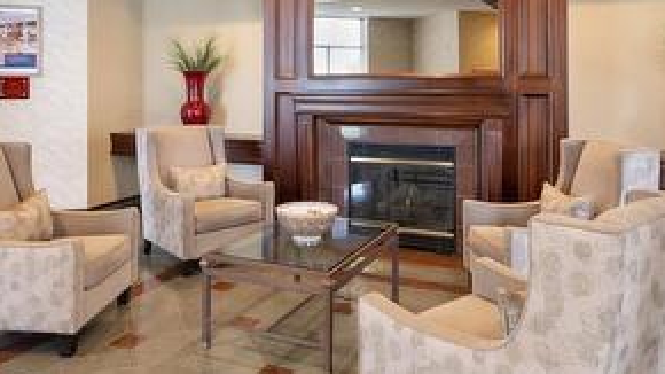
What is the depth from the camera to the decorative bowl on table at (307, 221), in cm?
323.9
